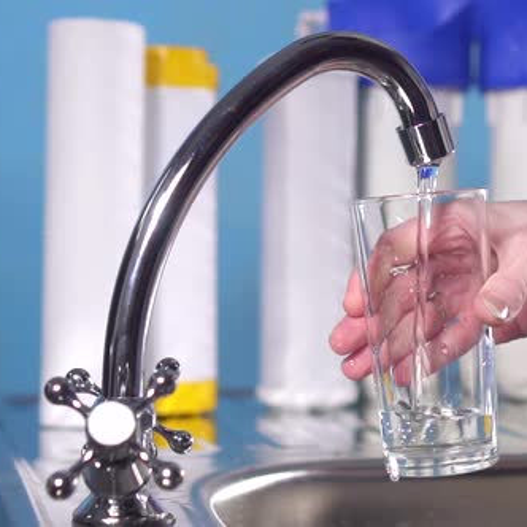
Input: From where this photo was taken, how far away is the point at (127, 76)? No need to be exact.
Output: Roughly 137 cm.
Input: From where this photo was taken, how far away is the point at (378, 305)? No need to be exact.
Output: Roughly 100 cm.
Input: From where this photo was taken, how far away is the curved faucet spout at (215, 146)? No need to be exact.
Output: Roughly 92 cm.
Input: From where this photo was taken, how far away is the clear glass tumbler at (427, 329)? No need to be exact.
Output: Roughly 101 cm.
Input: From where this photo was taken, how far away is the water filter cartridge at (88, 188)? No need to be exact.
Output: Roughly 137 cm.
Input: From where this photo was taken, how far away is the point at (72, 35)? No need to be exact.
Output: Roughly 136 cm.
